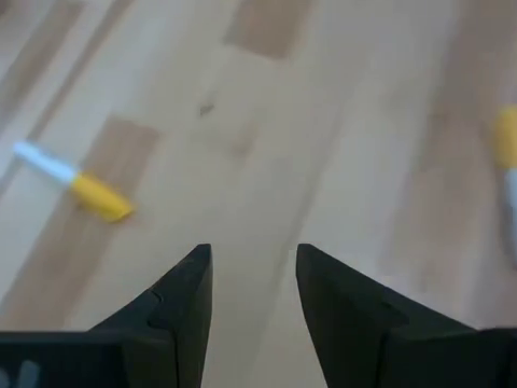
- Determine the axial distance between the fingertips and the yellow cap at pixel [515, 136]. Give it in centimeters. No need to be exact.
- approx. 9 cm
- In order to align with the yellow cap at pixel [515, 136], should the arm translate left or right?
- right
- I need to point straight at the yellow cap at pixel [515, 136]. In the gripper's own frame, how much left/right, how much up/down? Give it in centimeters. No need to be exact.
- right by 14 cm, then up by 2 cm
